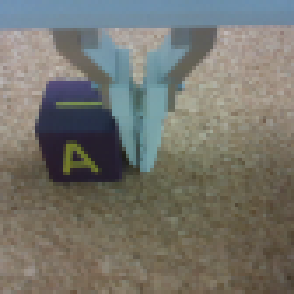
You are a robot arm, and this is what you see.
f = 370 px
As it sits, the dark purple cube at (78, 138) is 0.037 m tall.
